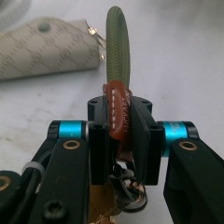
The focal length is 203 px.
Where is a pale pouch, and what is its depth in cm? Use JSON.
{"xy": [37, 48], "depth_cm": 17.1}
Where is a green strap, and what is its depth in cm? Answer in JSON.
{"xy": [117, 44], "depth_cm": 13.3}
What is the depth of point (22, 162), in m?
0.142
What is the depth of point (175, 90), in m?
0.174
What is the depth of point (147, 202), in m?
0.124
